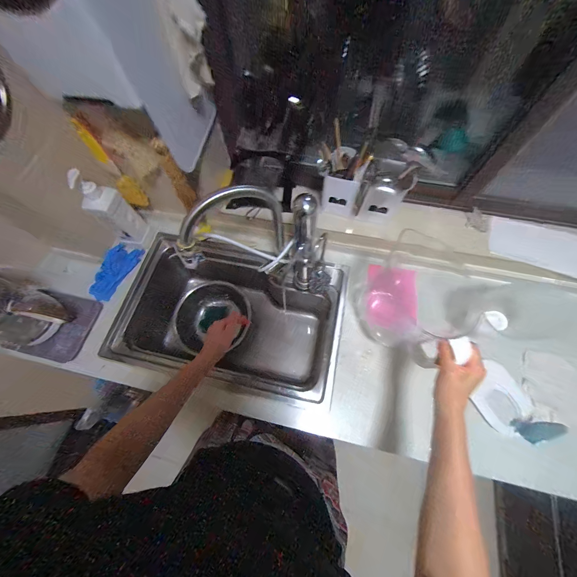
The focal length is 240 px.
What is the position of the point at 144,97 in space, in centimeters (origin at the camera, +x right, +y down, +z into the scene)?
(-24.5, -32.6, 41.5)

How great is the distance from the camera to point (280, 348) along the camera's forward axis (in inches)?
36.41

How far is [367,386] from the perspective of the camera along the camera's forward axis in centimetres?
65.8

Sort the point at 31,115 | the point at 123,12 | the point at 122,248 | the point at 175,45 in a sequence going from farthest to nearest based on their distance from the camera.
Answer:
the point at 122,248, the point at 31,115, the point at 175,45, the point at 123,12

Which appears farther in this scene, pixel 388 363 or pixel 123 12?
pixel 388 363

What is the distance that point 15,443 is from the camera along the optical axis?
53.1cm

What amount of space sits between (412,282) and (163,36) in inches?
28.96

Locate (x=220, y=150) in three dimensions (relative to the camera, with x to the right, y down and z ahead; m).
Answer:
(-0.192, -0.390, 0.689)

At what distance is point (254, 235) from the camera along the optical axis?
86.3 cm

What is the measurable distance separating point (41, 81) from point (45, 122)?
8.0 cm

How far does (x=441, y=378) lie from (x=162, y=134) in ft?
2.180

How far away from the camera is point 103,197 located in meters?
0.634

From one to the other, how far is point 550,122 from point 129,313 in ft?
4.492

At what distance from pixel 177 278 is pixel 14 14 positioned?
2.098 feet

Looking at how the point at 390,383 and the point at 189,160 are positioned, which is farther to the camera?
the point at 390,383

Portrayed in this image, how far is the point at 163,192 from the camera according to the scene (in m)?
0.830

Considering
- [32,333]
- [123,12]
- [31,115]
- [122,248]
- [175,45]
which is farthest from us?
[122,248]

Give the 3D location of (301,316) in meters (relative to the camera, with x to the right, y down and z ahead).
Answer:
(0.049, 0.108, 0.941)

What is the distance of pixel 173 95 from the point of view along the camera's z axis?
45.4cm

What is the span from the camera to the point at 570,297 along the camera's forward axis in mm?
710

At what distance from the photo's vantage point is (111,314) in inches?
29.44

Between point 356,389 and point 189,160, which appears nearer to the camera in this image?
point 189,160

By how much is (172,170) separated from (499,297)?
0.958m
